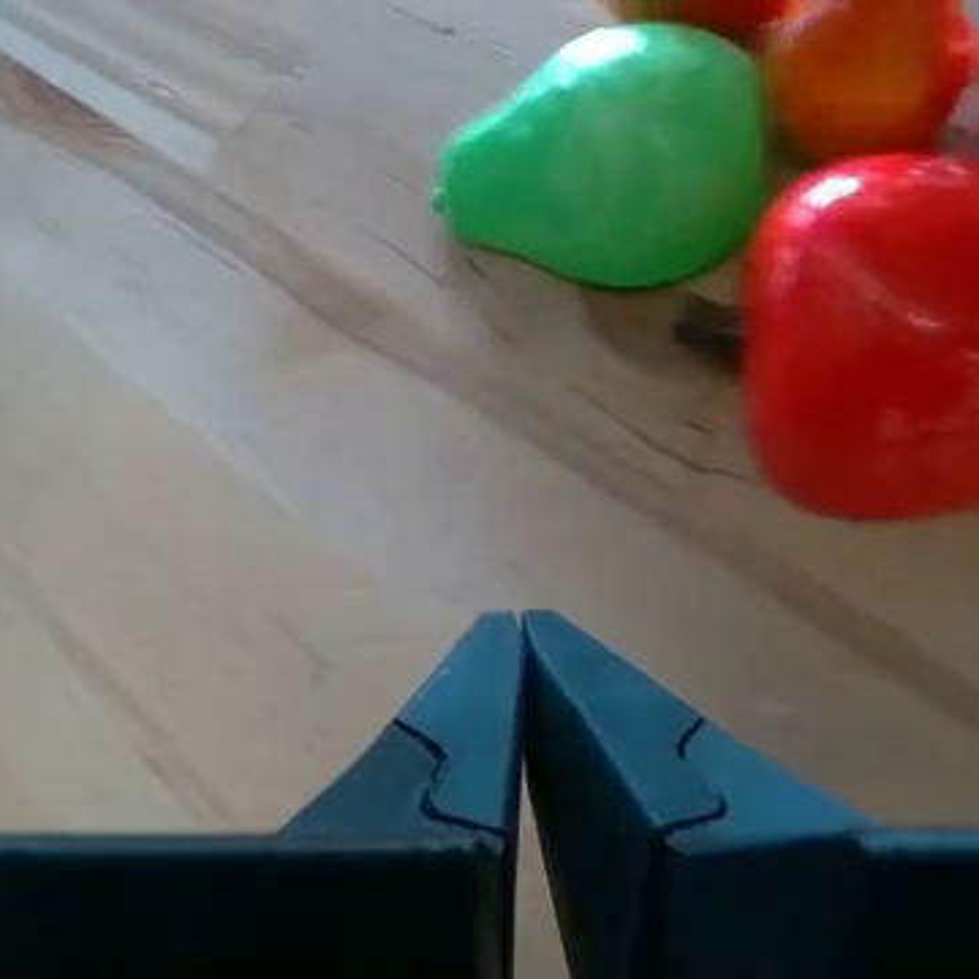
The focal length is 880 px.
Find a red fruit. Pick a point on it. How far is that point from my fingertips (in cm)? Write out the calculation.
Where the fingertips would meet: pixel (533, 638), depth ≈ 10.9 cm
Red fruit: pixel (958, 349), depth ≈ 11.5 cm
Ahead = object depth - fingertip depth = 11.5 - 10.9 = 0.6 cm
Right of the fingertips ≈ 5.7 cm
Down from the fingertips ≈ -3.7 cm
Straight-line distance = √(ahead² + right² + down²) = √(0.6² + 5.7² + (-3.7)²) = 6.8 cm
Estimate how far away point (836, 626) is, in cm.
12.7
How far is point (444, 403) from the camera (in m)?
0.158
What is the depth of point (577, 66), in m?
0.148
